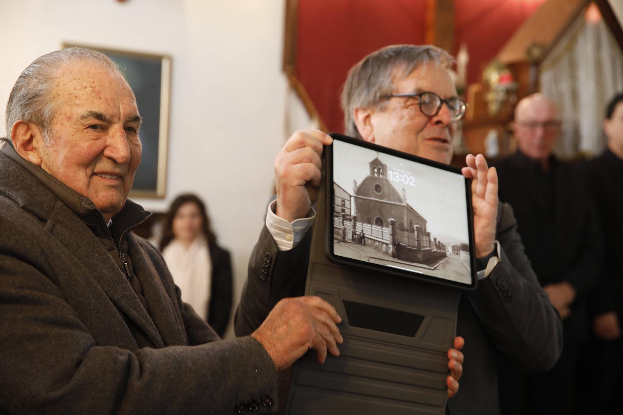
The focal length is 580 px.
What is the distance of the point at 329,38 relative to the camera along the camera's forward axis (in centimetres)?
513

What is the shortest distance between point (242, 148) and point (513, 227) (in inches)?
127

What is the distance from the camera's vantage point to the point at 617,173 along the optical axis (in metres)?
3.69

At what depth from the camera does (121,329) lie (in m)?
1.16

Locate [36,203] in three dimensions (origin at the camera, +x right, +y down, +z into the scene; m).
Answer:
(-0.56, -0.01, 1.19)

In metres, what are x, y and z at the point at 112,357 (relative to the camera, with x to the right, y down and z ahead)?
(-0.35, 0.27, 1.04)

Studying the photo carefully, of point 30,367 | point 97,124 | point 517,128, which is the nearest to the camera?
point 30,367

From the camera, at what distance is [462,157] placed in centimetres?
434

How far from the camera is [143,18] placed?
178 inches

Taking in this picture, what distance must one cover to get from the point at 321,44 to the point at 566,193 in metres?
2.65

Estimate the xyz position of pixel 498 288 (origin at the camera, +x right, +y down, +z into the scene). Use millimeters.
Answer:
(492, 214, 1537)

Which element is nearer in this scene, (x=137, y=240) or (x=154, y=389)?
(x=154, y=389)

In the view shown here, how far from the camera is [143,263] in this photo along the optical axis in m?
1.42

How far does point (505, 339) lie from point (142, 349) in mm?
987

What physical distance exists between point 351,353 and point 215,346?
0.30 metres

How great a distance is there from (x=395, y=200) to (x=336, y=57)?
3.98 metres

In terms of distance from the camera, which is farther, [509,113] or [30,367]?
[509,113]

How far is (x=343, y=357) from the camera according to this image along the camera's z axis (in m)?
1.26

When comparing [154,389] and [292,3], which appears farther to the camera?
[292,3]

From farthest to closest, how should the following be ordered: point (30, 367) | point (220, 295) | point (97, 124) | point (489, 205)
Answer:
point (220, 295) > point (489, 205) > point (97, 124) > point (30, 367)

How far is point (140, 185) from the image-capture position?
4.46 m

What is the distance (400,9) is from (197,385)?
5099mm

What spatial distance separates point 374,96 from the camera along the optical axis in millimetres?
1852
